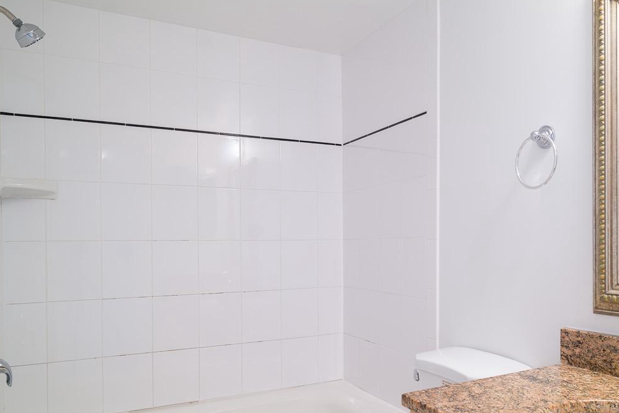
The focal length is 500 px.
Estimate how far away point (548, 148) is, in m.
1.471
